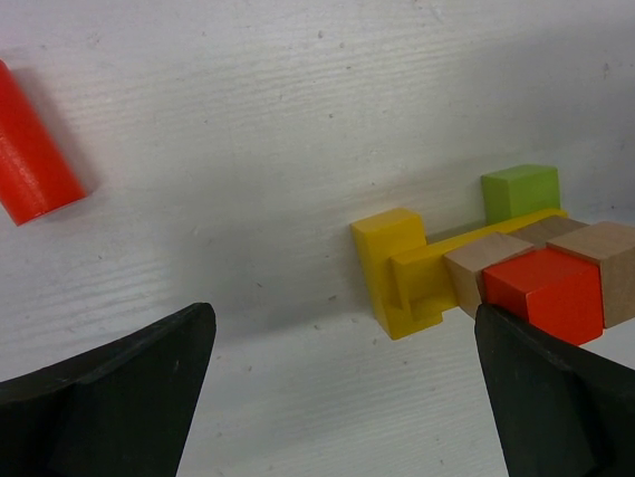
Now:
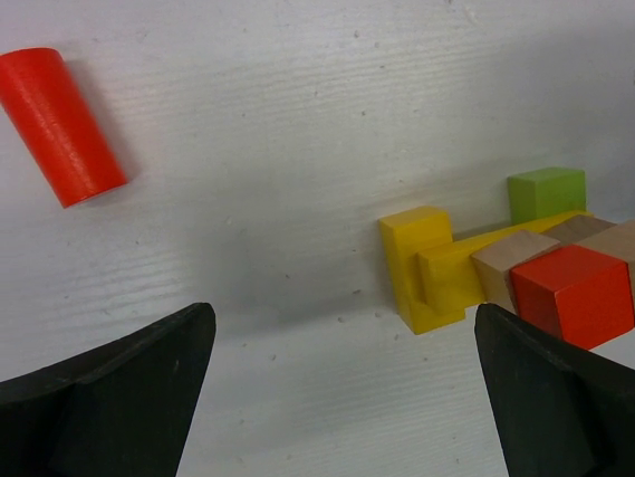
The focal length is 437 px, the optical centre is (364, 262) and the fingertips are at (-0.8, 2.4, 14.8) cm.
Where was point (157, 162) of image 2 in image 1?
[118, 173]
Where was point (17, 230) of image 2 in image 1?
out of view
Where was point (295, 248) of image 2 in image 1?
[266, 256]
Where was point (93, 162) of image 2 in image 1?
[45, 176]
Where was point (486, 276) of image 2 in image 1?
[458, 279]
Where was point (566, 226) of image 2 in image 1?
[540, 225]
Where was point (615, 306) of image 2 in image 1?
[585, 307]
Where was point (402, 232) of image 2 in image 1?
[374, 237]
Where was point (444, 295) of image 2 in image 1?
[419, 299]
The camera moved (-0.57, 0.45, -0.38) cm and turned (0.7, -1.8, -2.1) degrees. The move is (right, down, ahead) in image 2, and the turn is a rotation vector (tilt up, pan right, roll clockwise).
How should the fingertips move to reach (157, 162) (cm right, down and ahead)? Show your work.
Match in image 1: (118, 173)
Lens distortion: small, but the parallax is too slight for a reliable depth
Depth by eye ≈ 17.6 cm
Right of the camera = (x - centre x) * depth / focal length = (157 - 364) * 17.6 / 437 = -8.3 cm
Down from the camera = (y - centre y) * depth / focal length = (162 - 262) * 17.6 / 437 = -4.0 cm
Offset = (right, down, depth) - fingertips = (-8.3, -4.0, 17.6) - (-0.8, 2.4, 14.8) = (-7.5, -6.4, 2.8) cm
Between the fingers? no
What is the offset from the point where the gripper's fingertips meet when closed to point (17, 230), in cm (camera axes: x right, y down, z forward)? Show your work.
Match in image 1: out of view, so can't triangulate
Depth by eye ≈ 17.1 cm
Right of the camera ≈ -13.8 cm
Down from the camera ≈ -1.3 cm
Offset = (right, down, depth) - fingertips = (-13.8, -1.3, 17.1) - (-0.8, 2.4, 14.8) = (-13.0, -3.7, 2.3) cm
Between the fingers? no
